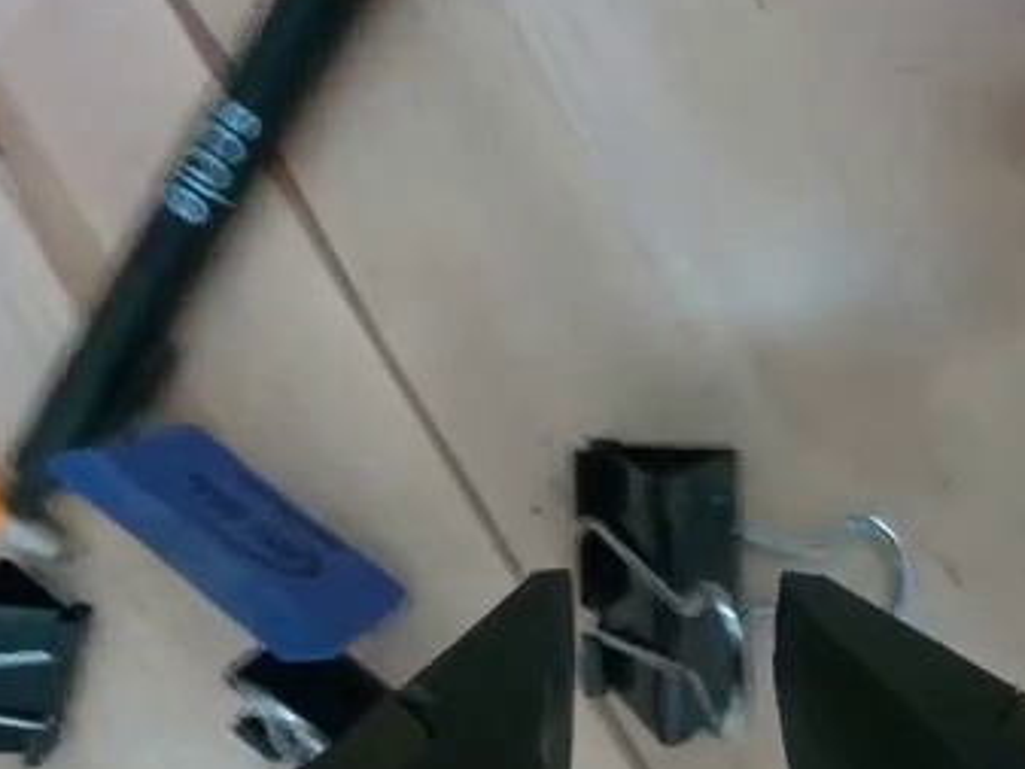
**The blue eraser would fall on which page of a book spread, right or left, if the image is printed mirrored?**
right

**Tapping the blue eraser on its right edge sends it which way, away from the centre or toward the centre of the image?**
away from the centre

